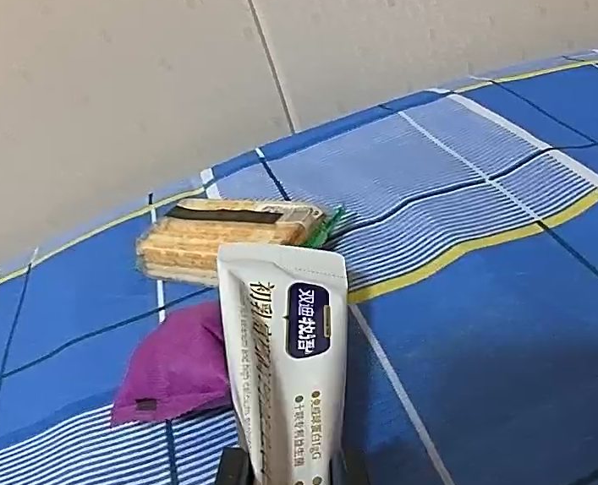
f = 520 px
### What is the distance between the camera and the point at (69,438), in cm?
17.7

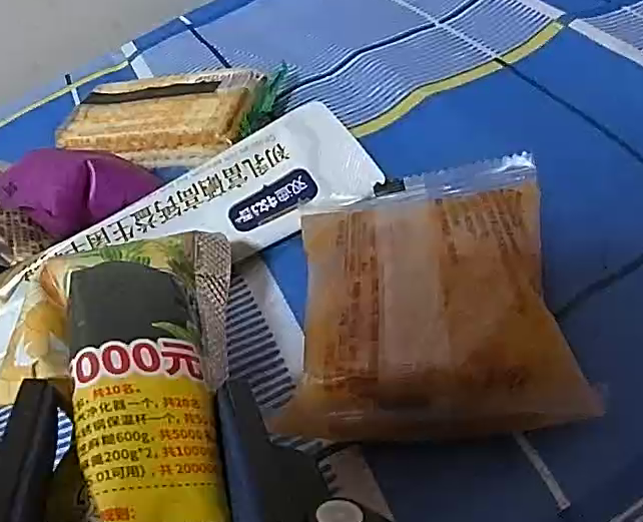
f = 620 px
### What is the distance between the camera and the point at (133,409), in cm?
10.1

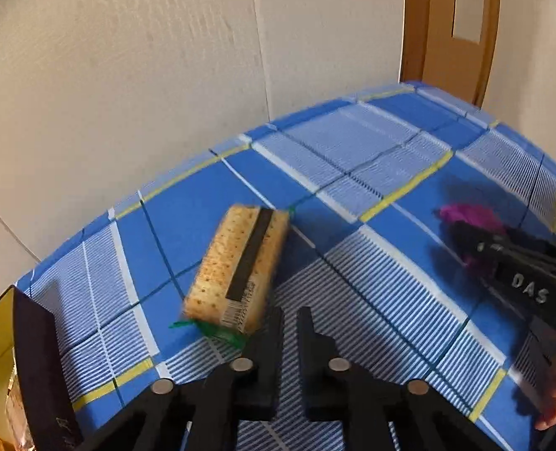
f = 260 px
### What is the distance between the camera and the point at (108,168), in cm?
26.8

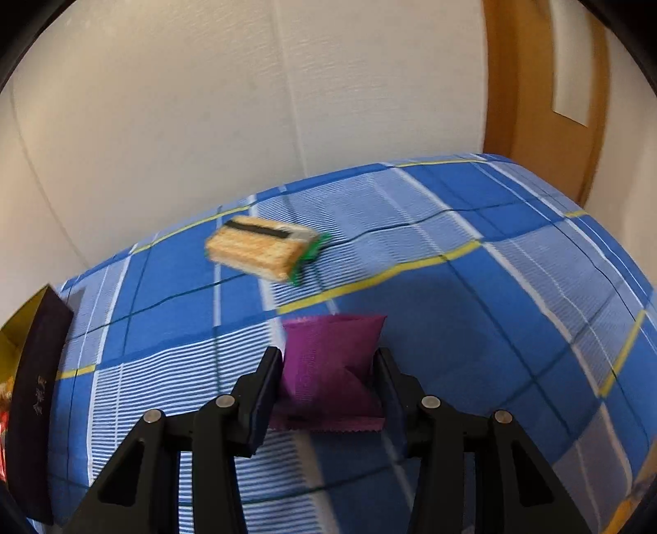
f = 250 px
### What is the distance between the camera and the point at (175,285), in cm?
19.0

